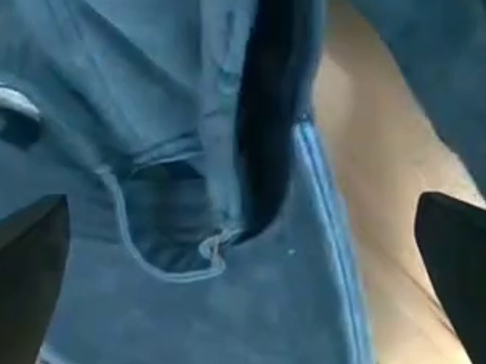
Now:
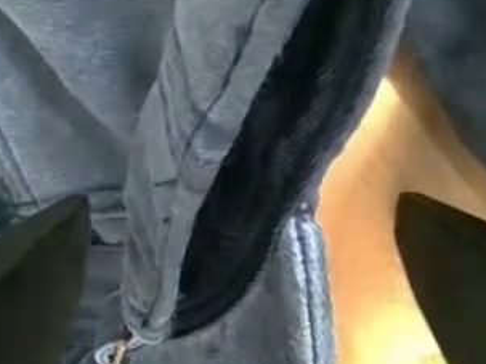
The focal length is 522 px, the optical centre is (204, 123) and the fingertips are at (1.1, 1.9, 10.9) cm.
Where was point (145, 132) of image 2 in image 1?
[202, 85]
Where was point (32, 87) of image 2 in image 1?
[132, 67]
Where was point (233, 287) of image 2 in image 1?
[277, 184]
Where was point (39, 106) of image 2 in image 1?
[139, 80]
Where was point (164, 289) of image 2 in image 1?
[230, 187]
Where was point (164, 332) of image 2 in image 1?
[240, 221]
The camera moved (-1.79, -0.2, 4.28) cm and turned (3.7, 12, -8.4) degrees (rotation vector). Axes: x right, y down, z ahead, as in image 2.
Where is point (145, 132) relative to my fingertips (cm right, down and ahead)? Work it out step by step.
Same point in image 1: (202, 85)
Lens distortion: small
With the camera's turn undone = (202, 85) rotated by (-3.7, -12, 8.4) degrees = (95, 110)
Shift in x = 95 - 145 = -50 px
Pixels from centre = 95 - 204 = -109 px
Depth = (focal length * move right - pixels from centre * move ahead) / shift = (522 * (-1.79) - (-109) * 4.28) / (-50) = (-934.38 - (-466.52)) / (-50) = -467.86 / (-50) = 9.4 cm
Right of the camera = (x - centre x) * depth / focal length = (145 - 204) * 9.4 / 522 = -1.1 cm
Down from the camera = (y - centre y) * depth / focal length = (132 - 123) * 9.4 / 522 = 0.2 cm
Offset = (right, down, depth) - fingertips = (-1.1, 0.2, 9.4) - (1.1, 1.9, 10.9) = (-2.2, -1.7, -1.5) cm
Between the fingers? no
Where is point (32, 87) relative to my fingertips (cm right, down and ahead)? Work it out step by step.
Same point in image 1: (132, 67)
Lens distortion: small
With the camera's turn undone = (132, 67) rotated by (-3.7, -12, 8.4) degrees = (24, 80)
Shift in x = 24 - 32 = -8 px, too small to triangulate
Depth ≈ 13.7 cm
Right of the camera = (x - centre x) * depth / focal length = (32 - 204) * 13.7 / 522 = -4.5 cm
Down from the camera = (y - centre y) * depth / focal length = (87 - 123) * 13.7 / 522 = -0.9 cm
Offset = (right, down, depth) - fingertips = (-4.5, -0.9, 13.7) - (1.1, 1.9, 10.9) = (-5.6, -2.8, 2.8) cm
Between the fingers? no
